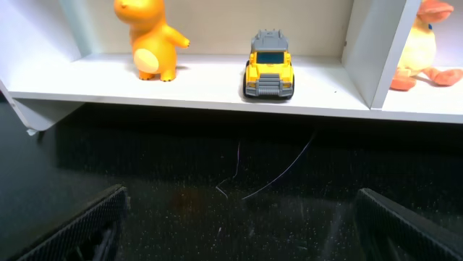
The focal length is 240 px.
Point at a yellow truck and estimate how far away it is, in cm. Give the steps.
Pixel: (269, 75)
Edge pixels: (247, 64), (291, 64)
Apparent size = 291 - 247 = 44 px
Actual size ~ 5.2 cm
Depth = focal length * actual size / apparent size = 240 * 5.2 / 44 = 28.4 cm
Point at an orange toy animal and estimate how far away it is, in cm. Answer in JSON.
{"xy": [155, 38], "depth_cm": 32.6}
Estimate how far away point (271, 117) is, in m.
0.44
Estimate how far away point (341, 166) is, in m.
0.32
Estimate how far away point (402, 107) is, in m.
0.27
